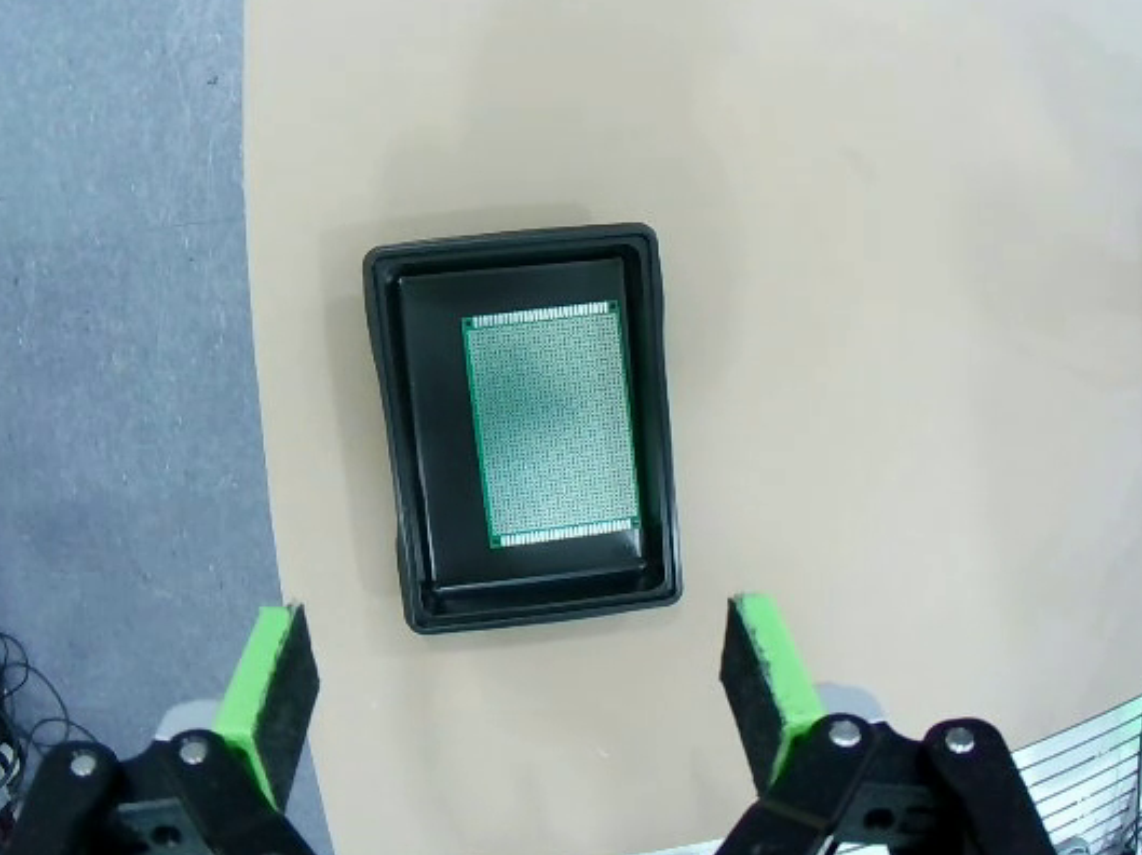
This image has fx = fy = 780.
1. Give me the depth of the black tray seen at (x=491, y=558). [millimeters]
397 millimeters, roughly.
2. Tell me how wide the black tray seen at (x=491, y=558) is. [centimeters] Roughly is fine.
roughly 13 centimeters
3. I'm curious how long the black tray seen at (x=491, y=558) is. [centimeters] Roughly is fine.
around 19 centimeters
